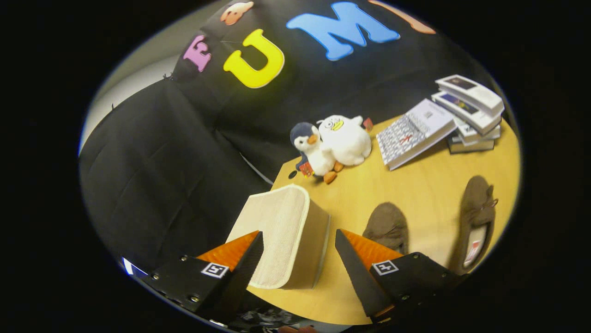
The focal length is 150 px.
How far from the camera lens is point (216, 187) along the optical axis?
882mm

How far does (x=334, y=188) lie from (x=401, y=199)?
22.9 cm

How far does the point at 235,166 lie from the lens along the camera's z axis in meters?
1.01

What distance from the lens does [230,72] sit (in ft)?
1.76

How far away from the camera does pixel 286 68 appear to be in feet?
1.51

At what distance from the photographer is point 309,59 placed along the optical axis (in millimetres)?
404

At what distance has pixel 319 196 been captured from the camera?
1.641 ft

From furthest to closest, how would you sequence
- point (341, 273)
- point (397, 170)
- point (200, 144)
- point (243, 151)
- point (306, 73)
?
point (243, 151) → point (200, 144) → point (306, 73) → point (397, 170) → point (341, 273)

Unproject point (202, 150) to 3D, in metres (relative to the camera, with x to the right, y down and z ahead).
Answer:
(-0.650, -0.167, 0.848)

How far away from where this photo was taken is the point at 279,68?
46.8 centimetres

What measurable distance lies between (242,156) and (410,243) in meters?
1.11

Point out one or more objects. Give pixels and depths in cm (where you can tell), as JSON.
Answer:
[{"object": "wooden table", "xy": [416, 194], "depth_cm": 27.3}, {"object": "penguin", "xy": [311, 150], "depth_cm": 48.4}, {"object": "beige storage box", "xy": [284, 233]}]

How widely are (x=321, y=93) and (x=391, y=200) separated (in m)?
0.50

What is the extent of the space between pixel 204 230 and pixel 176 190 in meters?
0.33

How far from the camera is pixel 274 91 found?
57.2cm

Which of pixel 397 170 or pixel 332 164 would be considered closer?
pixel 397 170

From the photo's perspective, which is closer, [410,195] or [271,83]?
[410,195]

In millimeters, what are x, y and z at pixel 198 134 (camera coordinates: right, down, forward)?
(-689, -298, 837)
